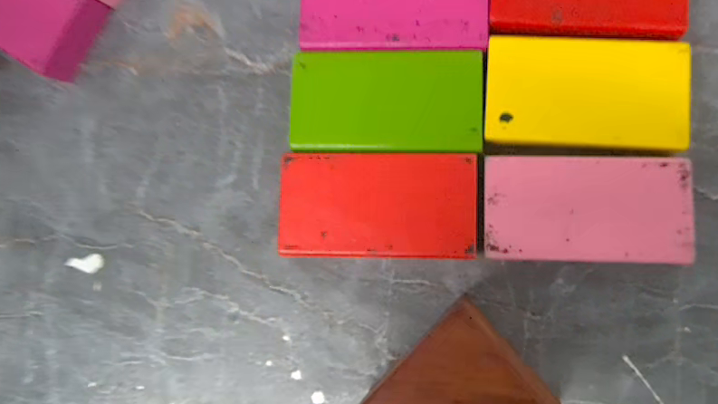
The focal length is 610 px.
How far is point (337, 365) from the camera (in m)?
0.191
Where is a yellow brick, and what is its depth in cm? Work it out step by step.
Pixel: (576, 91)
Edge pixels: (486, 89), (689, 97)
Apparent span = sqrt((689 - 486)^2 + (97 - 89)^2) = 203 px
True span ≈ 6.0 cm
Distance = focal length * true span / apparent span = 610 * 6.0 / 203 = 18.0 cm
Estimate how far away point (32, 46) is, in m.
0.199
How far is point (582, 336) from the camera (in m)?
0.186
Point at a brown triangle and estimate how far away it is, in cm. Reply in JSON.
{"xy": [461, 382], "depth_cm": 15.8}
